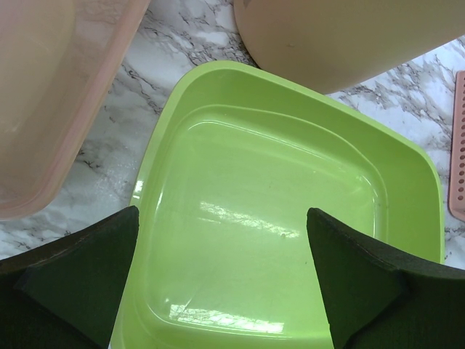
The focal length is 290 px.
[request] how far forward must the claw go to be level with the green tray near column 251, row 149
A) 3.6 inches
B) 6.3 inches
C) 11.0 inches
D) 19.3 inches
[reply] B) 6.3 inches
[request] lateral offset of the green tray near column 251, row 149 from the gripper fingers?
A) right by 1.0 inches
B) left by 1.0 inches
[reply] A) right by 1.0 inches
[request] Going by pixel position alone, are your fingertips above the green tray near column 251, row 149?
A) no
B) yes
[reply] A) no
